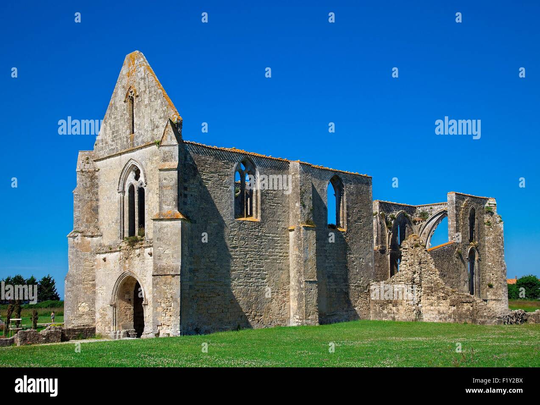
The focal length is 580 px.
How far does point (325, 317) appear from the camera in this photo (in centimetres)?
2687

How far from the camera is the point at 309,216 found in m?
26.1

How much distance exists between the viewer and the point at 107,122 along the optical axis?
25.2m

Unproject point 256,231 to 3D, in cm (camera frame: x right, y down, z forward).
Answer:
(-58, 123, 2456)

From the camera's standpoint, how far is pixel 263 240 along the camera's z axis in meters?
24.8

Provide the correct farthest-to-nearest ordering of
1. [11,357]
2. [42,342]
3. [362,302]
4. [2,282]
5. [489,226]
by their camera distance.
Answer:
1. [2,282]
2. [489,226]
3. [362,302]
4. [42,342]
5. [11,357]

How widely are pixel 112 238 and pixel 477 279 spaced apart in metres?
22.6

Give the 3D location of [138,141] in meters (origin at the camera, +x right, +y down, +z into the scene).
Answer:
(-5.28, -2.46, 23.41)

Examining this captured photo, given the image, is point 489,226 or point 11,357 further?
point 489,226

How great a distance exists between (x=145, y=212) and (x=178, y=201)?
74.1 inches

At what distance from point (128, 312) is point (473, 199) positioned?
72.5 feet

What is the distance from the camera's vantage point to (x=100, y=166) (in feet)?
82.6

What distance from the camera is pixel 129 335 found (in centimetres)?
2333

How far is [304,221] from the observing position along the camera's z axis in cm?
2580

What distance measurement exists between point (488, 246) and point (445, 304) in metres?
11.3

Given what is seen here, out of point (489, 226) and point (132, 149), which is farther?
point (489, 226)

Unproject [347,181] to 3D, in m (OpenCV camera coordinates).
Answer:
(3.90, -1.06, 29.26)

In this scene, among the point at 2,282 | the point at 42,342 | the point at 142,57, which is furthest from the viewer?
the point at 2,282

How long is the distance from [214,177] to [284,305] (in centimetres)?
658

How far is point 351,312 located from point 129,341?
13112 mm

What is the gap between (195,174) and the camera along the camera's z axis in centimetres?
2232

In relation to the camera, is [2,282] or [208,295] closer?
[208,295]

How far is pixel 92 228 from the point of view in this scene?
25.0 meters
